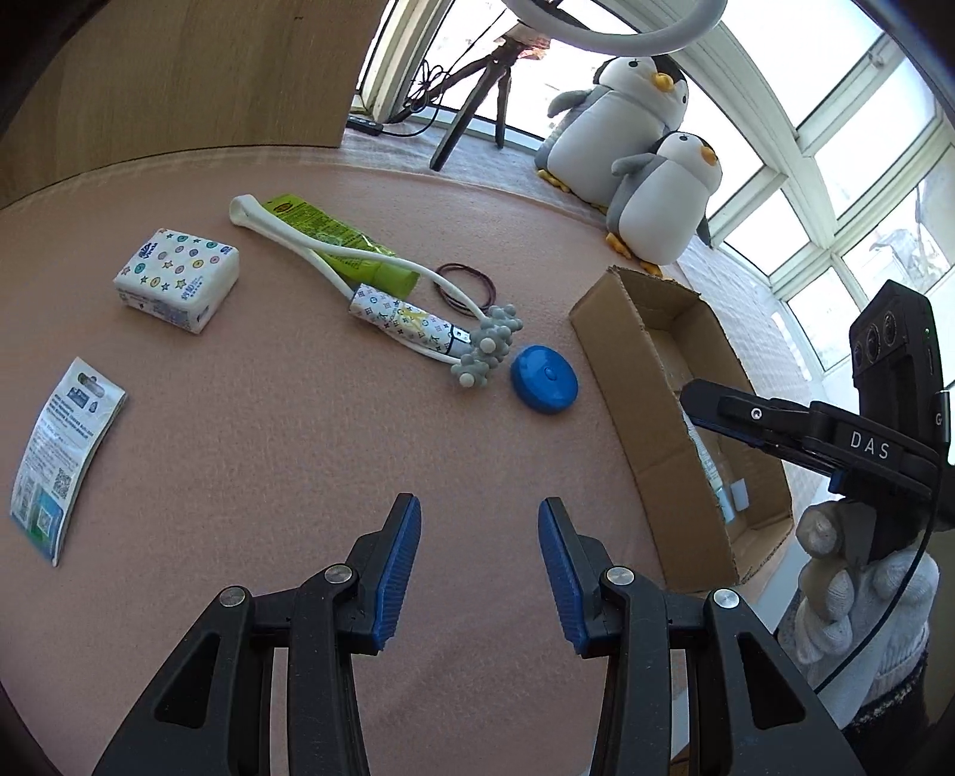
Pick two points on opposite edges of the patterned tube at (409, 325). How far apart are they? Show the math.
True size ~ 2.5 cm
Opposite edges: (401, 343), (418, 308)
Apparent size = sqrt((418 - 401)**2 + (343 - 308)**2) = 39 px
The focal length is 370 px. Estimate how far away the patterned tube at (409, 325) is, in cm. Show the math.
Depth = focal length * true size / apparent size = 370 * 2.5 / 39 = 23.7 cm
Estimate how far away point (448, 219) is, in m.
0.305
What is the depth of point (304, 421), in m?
0.175
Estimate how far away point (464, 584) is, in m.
0.172
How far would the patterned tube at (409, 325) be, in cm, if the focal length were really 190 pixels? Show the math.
Depth = focal length * true size / apparent size = 190 * 2.5 / 39 = 12.2 cm
